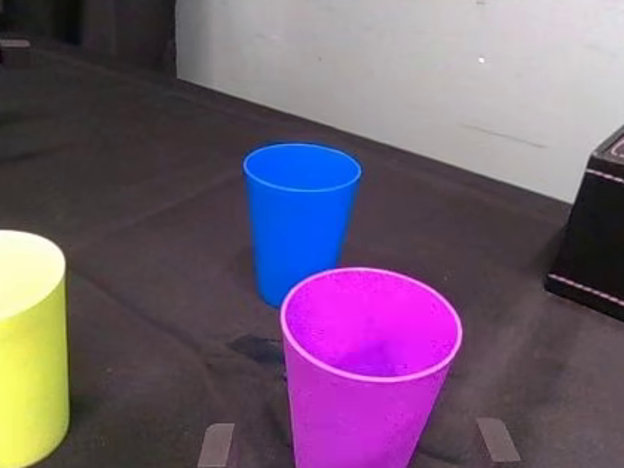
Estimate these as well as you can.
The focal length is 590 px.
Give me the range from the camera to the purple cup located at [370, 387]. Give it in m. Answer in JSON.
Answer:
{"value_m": 0.177}
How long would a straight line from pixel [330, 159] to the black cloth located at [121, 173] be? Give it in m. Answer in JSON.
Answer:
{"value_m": 0.219}
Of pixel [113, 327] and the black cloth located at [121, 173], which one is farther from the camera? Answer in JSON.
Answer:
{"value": "black cloth located at [121, 173]"}
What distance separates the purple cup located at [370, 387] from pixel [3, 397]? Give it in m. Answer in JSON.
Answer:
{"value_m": 0.131}
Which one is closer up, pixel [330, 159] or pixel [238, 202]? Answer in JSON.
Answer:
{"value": "pixel [330, 159]"}
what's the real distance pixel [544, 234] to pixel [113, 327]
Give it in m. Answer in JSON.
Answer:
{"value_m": 0.315}
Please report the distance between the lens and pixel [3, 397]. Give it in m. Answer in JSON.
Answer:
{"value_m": 0.206}
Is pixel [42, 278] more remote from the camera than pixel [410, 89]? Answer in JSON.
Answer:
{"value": false}
